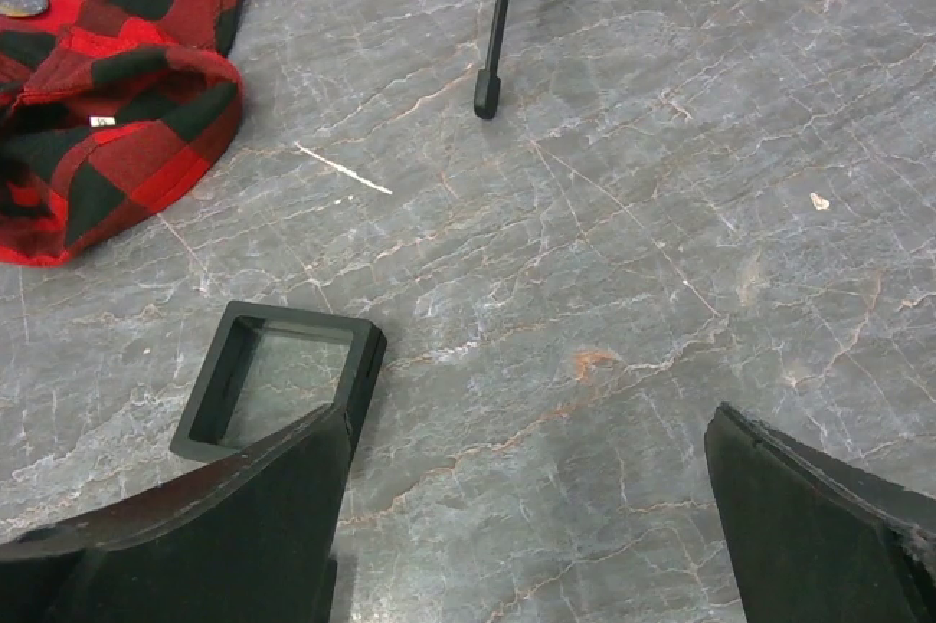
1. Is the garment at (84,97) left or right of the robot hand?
Confirmed: left.
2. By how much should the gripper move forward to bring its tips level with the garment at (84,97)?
The garment at (84,97): 222 mm.
